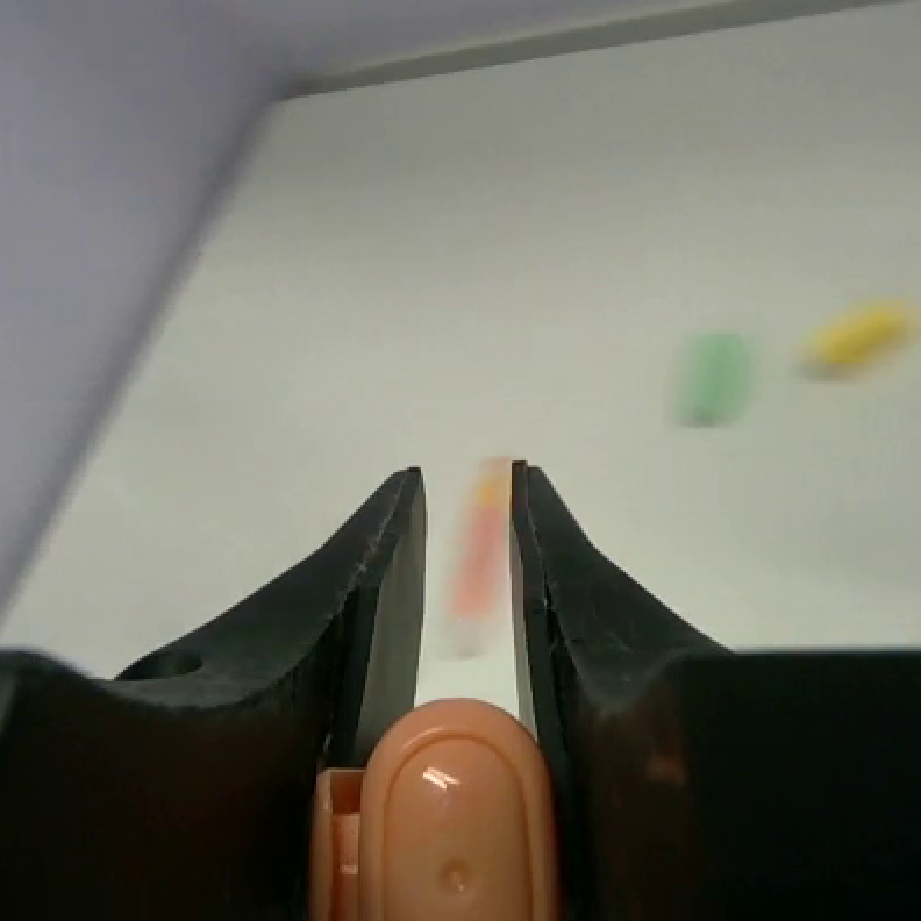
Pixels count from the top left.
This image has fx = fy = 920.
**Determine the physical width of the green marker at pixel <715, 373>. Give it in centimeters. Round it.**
Approx. 3cm

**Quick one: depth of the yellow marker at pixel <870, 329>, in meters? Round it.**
Approx. 0.40m

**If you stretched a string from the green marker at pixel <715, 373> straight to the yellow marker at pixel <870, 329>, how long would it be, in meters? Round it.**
Approx. 0.08m

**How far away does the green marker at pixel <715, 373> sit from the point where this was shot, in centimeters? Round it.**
Approx. 45cm

